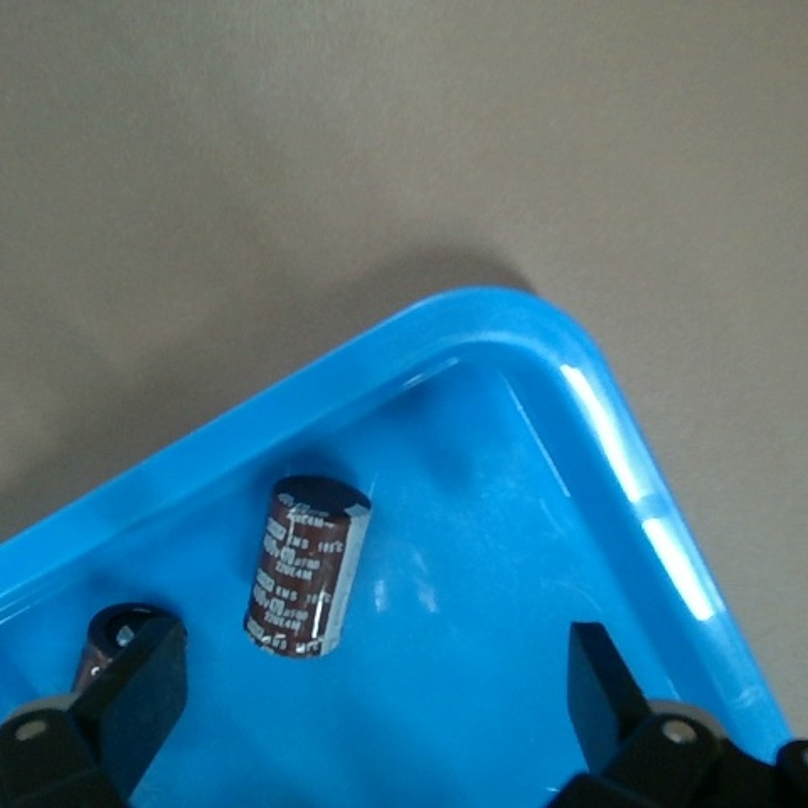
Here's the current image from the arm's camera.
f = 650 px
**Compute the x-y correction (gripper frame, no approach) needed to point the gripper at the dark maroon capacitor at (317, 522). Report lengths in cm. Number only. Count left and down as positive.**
+1.7, -3.1

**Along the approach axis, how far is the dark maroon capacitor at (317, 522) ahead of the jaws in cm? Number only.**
1.4

